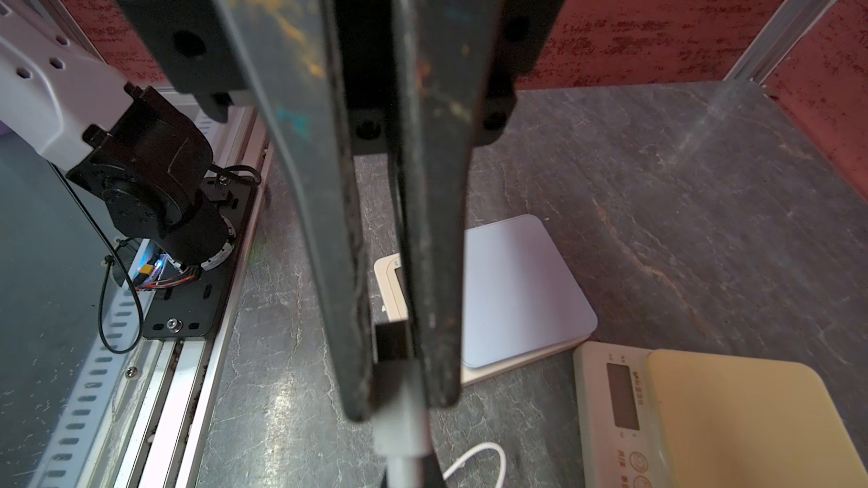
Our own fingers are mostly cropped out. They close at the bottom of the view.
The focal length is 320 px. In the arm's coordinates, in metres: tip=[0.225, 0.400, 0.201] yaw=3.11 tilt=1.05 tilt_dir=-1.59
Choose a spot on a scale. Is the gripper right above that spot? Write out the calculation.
Scale: at (726, 474)
Where the gripper would land: (405, 464)
Offset right in the image: about 0.219 m
Offset up in the image: about 0.011 m (measured parallel to the ground, though from here the point appears below the landing spot)
Image right, in the arm's axes = (cos(yaw), sin(yaw)) = (cos(3.11), sin(3.11)) = (-1.000, 0.032)
Image up, in the arm's axes = (-sin(yaw), cos(yaw)) = (-0.032, -1.000)
Move = offset right * image right + offset up * image up = 0.219 * (-1.000, 0.032) + 0.011 * (-0.032, -1.000) = (-0.219, -0.004) m
New position = tip + move = (0.225, 0.400) + (-0.219, -0.004) = (0.006, 0.396) m
Distance to move = sqrt((-0.219)^2 + (-0.004)^2) = 0.219 m
Lined up (within 0.02 m)? 0.219 >= 0.02, so no
